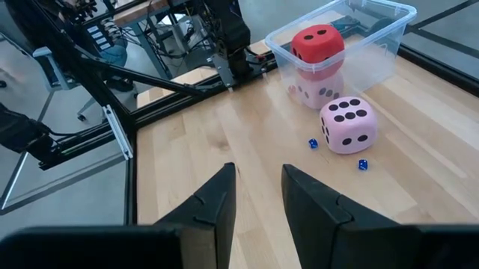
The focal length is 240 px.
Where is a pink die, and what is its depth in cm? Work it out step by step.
Position in the image: (346, 115)
Edges: (340, 98), (358, 151)
Size in the image = √((358 − 340)² + (151 − 98)²) = 56 px
Actual size ≈ 10.3 cm
Distance from the camera = focal length × actual size ÷ size in the image = 240 × 10.3 ÷ 56 = 44.1 cm
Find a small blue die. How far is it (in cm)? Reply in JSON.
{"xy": [363, 161], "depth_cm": 43.1}
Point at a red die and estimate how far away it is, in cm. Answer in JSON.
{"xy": [316, 44], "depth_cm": 44.4}
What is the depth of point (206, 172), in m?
0.53
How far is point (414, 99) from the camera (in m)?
0.50
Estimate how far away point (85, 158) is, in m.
2.04
